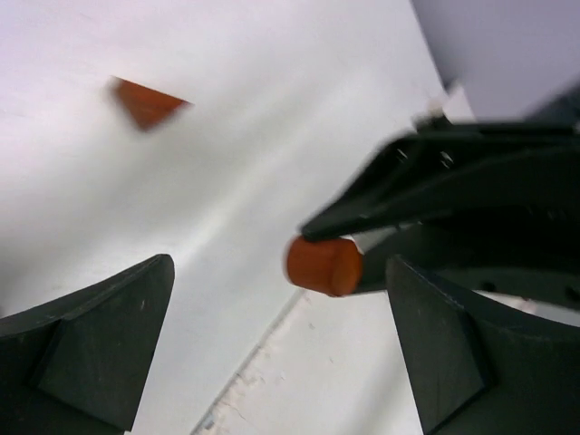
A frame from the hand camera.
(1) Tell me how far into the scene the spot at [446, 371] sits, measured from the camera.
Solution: About 0.092 meters
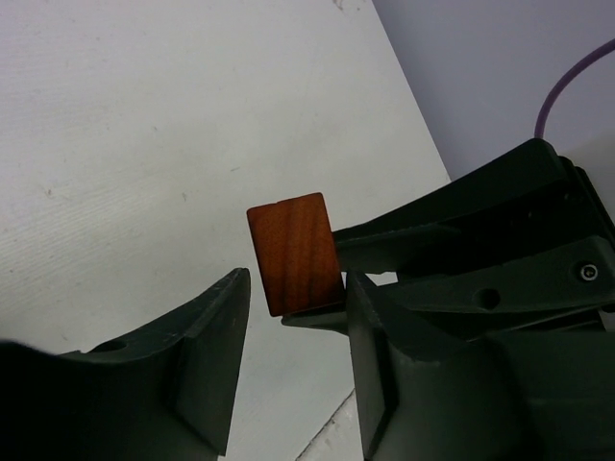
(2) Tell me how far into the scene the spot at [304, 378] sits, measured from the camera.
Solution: About 0.378 meters
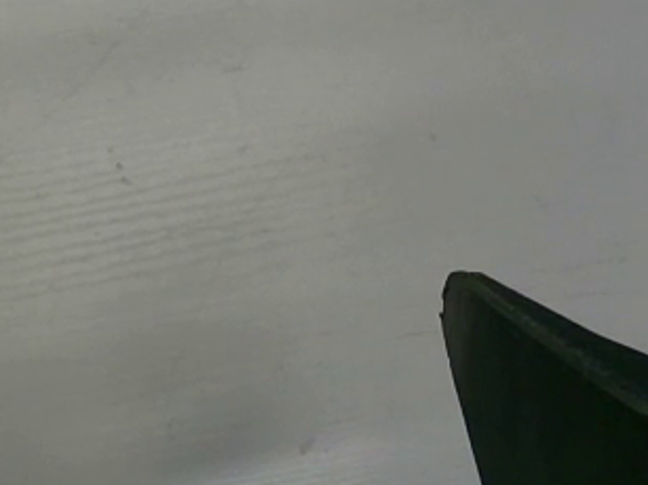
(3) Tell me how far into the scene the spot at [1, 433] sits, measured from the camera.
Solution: About 0.227 meters
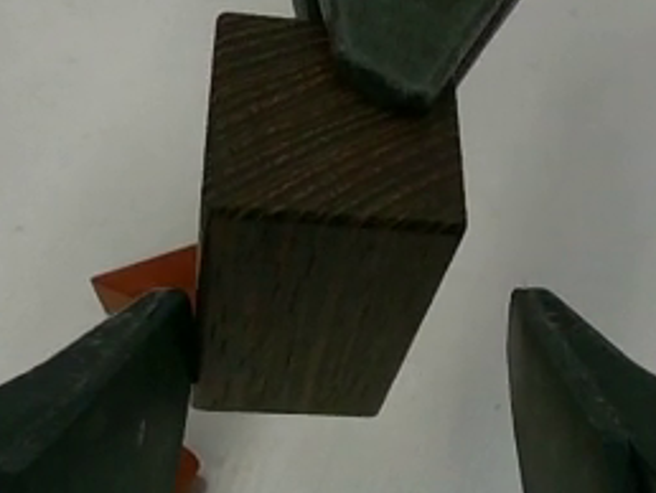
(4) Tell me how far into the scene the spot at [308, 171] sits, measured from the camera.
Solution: About 0.117 meters
